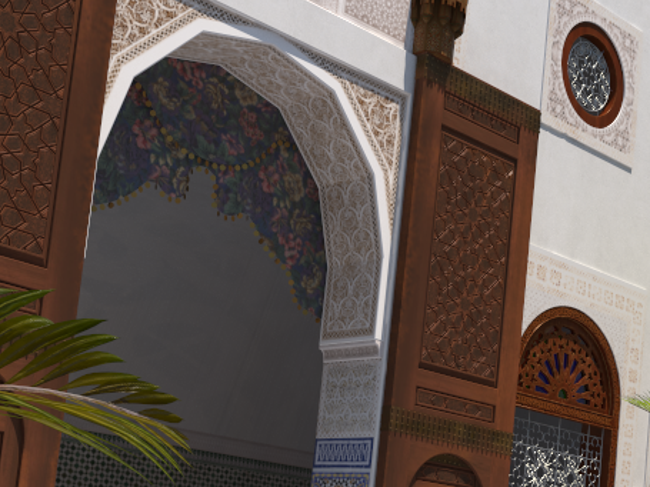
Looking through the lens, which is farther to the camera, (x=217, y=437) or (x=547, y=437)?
(x=547, y=437)

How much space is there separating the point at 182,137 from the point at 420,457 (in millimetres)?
1198

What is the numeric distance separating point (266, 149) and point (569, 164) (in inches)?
48.1

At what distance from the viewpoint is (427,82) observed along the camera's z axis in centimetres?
405

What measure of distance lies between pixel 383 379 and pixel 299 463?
2.83 meters

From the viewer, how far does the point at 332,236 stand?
13.4ft

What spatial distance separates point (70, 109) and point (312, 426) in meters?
3.73

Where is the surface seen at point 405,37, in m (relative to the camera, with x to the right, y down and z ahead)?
(0.26, -0.64, 4.10)

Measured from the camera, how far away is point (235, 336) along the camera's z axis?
638cm

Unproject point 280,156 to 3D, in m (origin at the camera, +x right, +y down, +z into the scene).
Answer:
(-0.14, -0.27, 4.07)

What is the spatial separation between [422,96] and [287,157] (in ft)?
1.53

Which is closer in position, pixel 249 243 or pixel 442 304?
pixel 442 304

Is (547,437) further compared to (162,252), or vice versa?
(547,437)

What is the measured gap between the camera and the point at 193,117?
385cm

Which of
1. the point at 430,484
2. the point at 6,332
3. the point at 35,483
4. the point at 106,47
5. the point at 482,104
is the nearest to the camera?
the point at 6,332

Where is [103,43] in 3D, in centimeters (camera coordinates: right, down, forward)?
(-55, -49, 328)

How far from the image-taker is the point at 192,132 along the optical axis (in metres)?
3.84

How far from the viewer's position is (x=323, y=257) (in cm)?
414

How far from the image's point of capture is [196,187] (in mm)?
6354

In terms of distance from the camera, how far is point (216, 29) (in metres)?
3.60

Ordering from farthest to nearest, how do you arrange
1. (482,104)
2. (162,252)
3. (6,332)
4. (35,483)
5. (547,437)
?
(547,437), (162,252), (482,104), (35,483), (6,332)

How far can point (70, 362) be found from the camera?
2.28m

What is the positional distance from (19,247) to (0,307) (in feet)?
2.71
